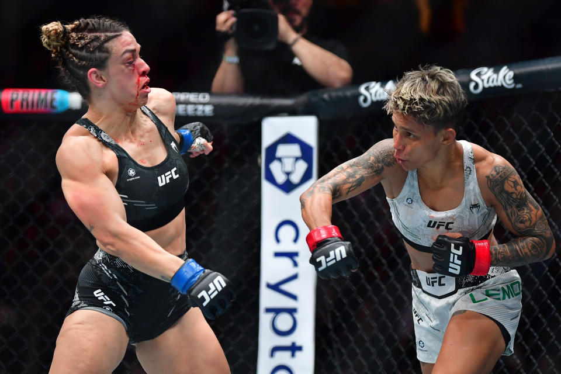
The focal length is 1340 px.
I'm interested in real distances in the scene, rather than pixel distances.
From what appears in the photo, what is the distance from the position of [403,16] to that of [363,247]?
1.09m

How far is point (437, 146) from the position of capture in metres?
3.86

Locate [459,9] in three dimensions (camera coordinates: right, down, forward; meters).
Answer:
(0.80, -0.80, 6.00)

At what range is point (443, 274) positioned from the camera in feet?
13.0

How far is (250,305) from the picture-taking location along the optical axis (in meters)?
5.86

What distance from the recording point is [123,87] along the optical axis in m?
3.76

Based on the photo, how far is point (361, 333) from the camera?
5.74 metres

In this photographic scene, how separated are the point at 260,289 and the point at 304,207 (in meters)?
1.75

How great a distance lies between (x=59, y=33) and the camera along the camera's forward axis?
3648 mm

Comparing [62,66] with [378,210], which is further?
[378,210]

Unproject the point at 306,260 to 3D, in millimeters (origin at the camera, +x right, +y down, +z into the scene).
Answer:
(105, 297, 5402)

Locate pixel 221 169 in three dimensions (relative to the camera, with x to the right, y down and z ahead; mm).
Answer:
(-257, -75, 5879)

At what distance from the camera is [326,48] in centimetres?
582

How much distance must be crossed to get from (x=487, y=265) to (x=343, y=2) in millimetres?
2641

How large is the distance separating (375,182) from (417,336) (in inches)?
26.1

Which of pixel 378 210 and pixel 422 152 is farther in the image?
pixel 378 210

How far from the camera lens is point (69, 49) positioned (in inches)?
147

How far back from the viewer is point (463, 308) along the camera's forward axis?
13.0ft

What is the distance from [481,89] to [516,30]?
44.7 inches

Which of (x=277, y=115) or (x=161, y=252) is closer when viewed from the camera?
(x=161, y=252)

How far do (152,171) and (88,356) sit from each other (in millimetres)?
574
